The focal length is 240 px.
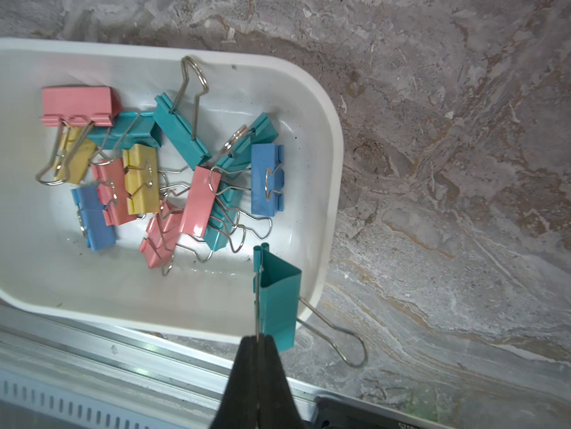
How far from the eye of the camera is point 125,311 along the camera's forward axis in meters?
0.160

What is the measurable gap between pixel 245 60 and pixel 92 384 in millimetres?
329

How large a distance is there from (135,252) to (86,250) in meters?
0.047

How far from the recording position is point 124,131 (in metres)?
0.171

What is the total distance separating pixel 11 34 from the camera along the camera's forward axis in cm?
17.4

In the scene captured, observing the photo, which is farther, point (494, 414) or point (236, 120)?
point (494, 414)

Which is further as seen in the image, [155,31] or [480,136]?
[480,136]

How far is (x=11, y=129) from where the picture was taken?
15.4 centimetres

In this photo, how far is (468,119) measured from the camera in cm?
20.2

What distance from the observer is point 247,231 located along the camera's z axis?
21.0 cm

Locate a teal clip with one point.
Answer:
(278, 296)

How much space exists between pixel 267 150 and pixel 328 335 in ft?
0.556

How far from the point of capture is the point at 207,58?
0.124 metres

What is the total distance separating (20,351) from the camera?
0.229m

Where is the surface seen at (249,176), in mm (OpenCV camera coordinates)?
(-31, -30, 199)

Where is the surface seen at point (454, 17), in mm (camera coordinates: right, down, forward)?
(121, -133, 188)

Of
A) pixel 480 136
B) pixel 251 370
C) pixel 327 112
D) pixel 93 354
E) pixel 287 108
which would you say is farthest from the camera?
pixel 93 354

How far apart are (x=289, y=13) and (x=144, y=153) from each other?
0.493 feet

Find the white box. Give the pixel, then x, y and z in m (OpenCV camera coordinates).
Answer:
(335,156), at (0.027, -0.030, 0.137)
